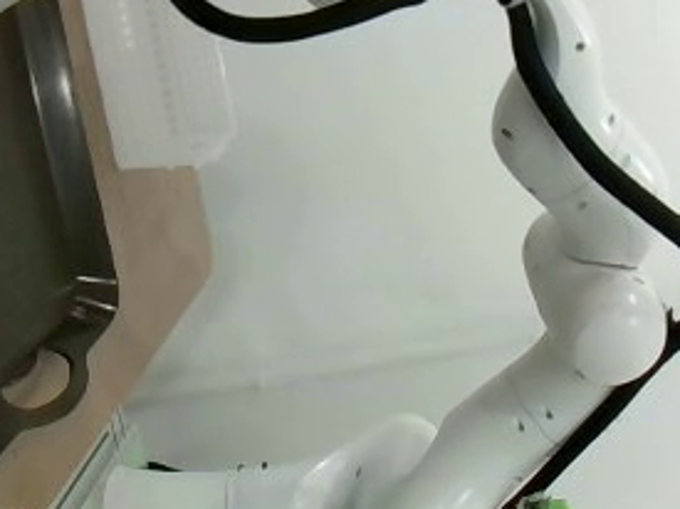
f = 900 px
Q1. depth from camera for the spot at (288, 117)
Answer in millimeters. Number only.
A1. 1799

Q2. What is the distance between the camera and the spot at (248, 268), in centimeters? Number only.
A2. 190.7

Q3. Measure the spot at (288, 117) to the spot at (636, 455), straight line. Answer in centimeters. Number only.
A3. 106.0

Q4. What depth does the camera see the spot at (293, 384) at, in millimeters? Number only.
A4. 2018

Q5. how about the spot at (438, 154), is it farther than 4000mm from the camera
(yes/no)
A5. no

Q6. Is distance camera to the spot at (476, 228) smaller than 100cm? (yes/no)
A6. no

